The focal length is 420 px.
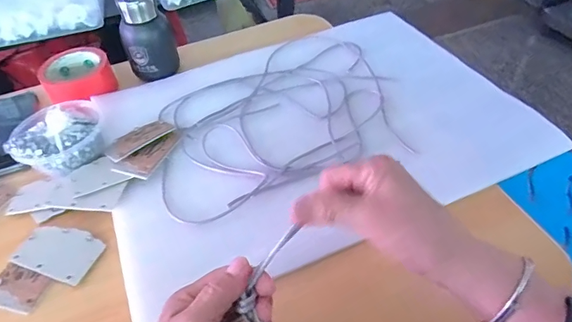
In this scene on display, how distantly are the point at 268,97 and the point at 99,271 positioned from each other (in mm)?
307

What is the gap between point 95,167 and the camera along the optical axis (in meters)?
0.502

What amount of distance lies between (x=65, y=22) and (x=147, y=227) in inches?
18.11

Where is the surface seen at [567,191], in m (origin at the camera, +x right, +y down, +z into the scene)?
(0.568, 0.063, 0.858)

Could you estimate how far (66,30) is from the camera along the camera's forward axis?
28.22 inches

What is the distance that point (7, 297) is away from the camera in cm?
41.2

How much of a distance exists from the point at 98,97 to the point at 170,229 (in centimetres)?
27.7

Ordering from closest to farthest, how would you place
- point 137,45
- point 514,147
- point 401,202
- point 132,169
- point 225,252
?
1. point 401,202
2. point 225,252
3. point 132,169
4. point 514,147
5. point 137,45

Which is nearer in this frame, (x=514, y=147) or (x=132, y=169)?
(x=132, y=169)

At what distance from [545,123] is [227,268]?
17.27 inches

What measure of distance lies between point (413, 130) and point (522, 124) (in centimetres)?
15.3

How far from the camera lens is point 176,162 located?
511mm

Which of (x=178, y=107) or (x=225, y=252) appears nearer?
(x=225, y=252)

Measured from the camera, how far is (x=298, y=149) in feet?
1.685

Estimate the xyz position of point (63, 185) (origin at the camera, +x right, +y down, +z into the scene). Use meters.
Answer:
(-0.262, 0.028, 0.492)

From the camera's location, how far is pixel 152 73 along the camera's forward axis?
0.634 metres

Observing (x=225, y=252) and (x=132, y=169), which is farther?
(x=132, y=169)

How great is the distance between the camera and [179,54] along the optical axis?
674 mm

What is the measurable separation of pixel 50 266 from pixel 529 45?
217.2 cm

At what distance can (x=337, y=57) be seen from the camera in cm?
65.0

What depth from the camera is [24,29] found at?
70.5 cm

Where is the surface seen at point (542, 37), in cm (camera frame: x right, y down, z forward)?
(118.3, -57.0, 196.0)

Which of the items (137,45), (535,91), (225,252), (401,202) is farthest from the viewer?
(535,91)
